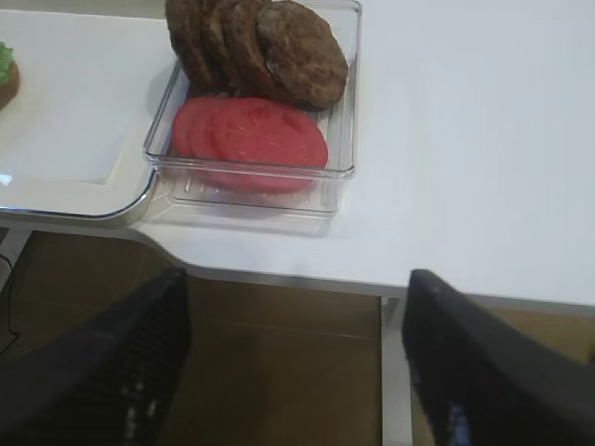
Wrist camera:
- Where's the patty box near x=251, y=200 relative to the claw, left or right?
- Looks like left.
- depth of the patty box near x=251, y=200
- It's roughly 31.6cm from the lens.
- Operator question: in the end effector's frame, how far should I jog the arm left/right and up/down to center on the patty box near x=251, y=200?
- Go 3.2cm left and 4.3cm down.
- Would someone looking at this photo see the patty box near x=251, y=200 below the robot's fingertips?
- No.
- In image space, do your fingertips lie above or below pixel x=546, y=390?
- In the photo, the fingertips are above pixel x=546, y=390.
